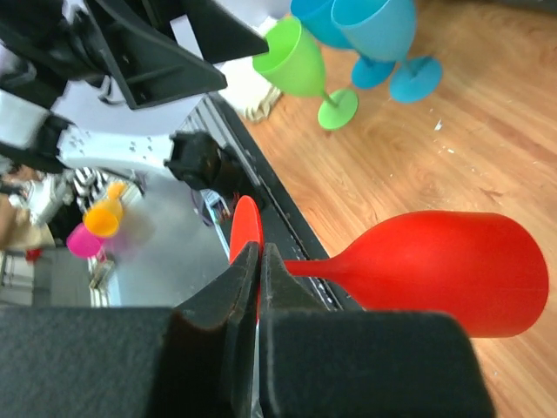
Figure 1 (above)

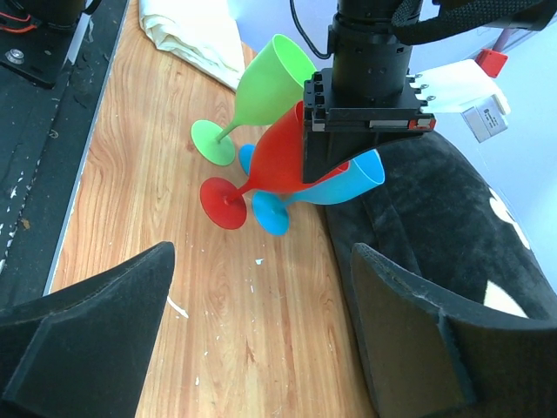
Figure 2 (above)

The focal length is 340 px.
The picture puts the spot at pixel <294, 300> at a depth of 46cm.
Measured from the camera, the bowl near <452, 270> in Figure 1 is 18cm away.
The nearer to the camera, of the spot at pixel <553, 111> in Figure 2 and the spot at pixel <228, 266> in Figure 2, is the spot at pixel <228, 266> in Figure 2.
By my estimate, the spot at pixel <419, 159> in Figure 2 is 50cm from the camera.
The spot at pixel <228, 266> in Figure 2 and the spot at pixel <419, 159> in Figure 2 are 32cm apart.
